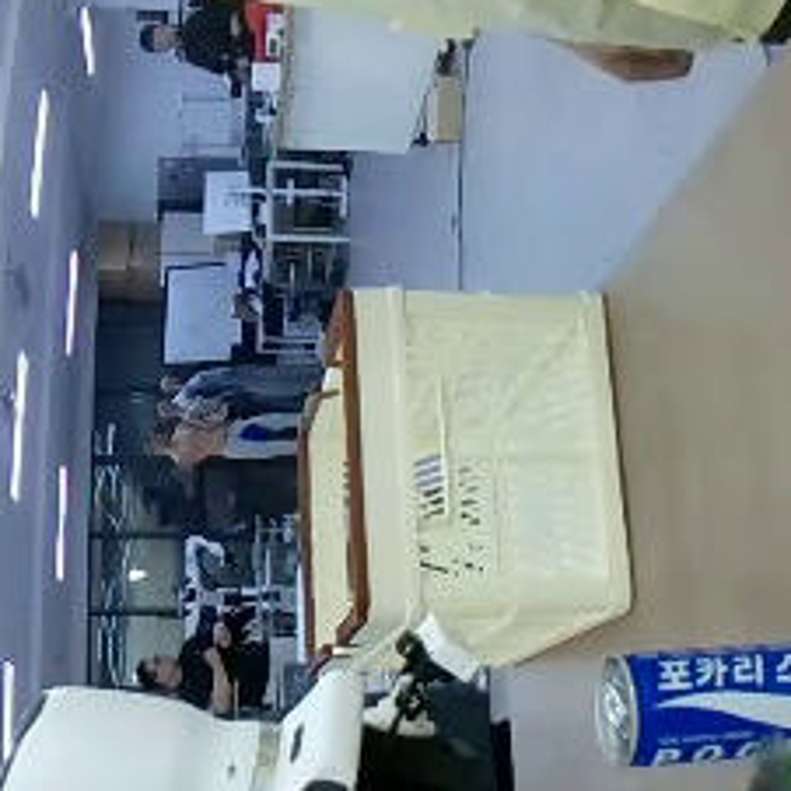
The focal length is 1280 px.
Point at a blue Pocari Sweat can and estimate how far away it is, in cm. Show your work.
Position in the image: (708, 701)
Opposite edges: (739, 649), (747, 754)
Span in the image = sqrt((747 - 739)^2 + (754 - 649)^2) = 105 px
True span ≈ 4.4 cm
Depth = focal length * true span / span in the image = 1280 * 4.4 / 105 = 53.6 cm
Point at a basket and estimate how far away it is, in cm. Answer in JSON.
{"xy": [460, 449], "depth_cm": 82.6}
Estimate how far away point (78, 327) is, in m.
4.669
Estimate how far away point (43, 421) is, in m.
4.618
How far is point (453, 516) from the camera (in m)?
0.810
